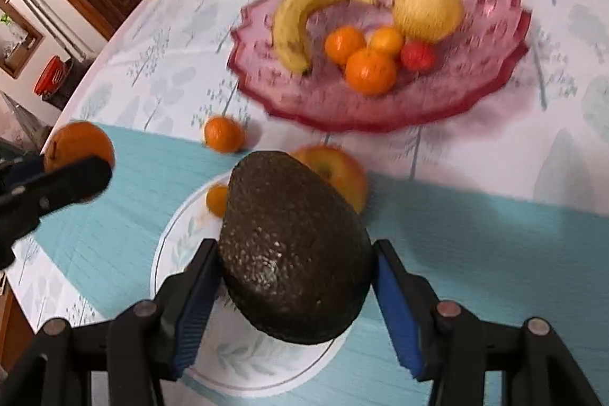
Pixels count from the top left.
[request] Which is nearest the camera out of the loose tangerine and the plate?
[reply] the plate
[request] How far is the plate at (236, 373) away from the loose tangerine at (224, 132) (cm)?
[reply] 21.4 cm
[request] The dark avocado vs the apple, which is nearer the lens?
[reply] the dark avocado
